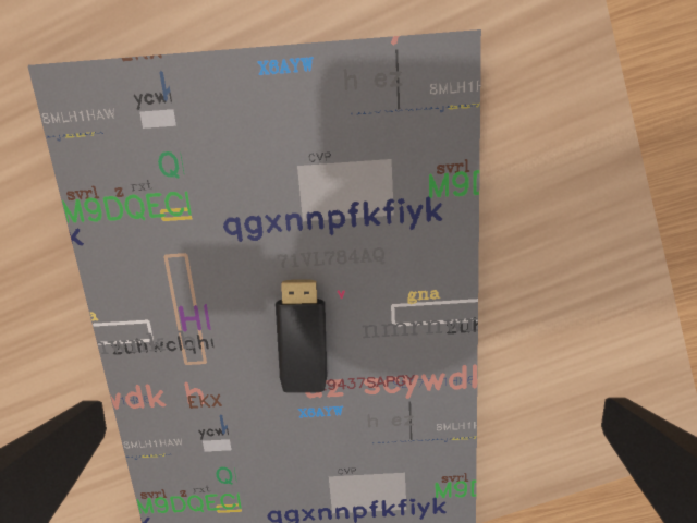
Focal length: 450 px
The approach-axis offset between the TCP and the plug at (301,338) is 9.2 centimeters.
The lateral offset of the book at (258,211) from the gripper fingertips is 3.7 centimeters left.
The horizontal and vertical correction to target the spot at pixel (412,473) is 2.9 centimeters right and 9.9 centimeters down.
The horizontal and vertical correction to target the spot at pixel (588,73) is 9.2 centimeters right and 8.0 centimeters up.
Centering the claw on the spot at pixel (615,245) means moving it 11.4 centimeters right and 1.0 centimeters up.
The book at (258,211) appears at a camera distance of 18.0 centimeters.
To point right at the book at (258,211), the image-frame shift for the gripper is up.
